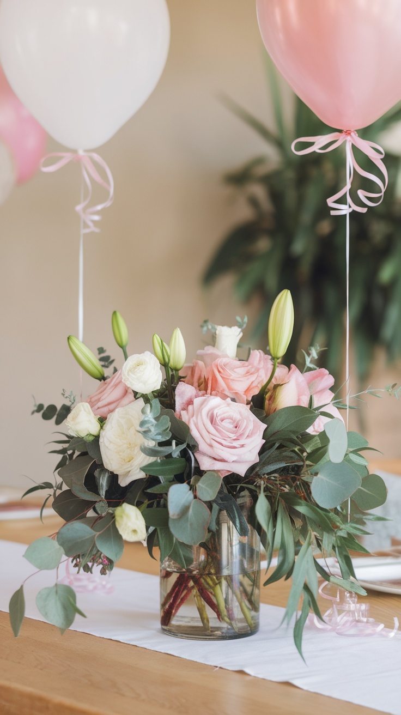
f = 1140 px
<question>distance from camera to the pink rose at (224, 434)? I need it in metres. Leave out the unit.</question>
<answer>1.123</answer>
<question>How wide is the clear glass vase at (214, 586), so I know how far to open the claw? I need it in metres. Leave out the unit.</question>
<answer>0.110</answer>
<question>Planning a pinch grasp: is the floral centerpiece at (207, 479) narrower than the 0.22 metres finger gap?</question>
<answer>No.</answer>
<question>Quick check: width of the pink rose at (224, 434)? I need it in metres. Leave out the unit.</question>
<answer>0.086</answer>
<question>Need to know how long the clear glass vase at (214, 586) is before moving on. I need it in metres. Leave out the unit.</question>
<answer>0.156</answer>
<question>Could you tell me how long the white rose at (124, 443) is in the real world? I need it in metres. Leave out the unit.</question>
<answer>0.081</answer>
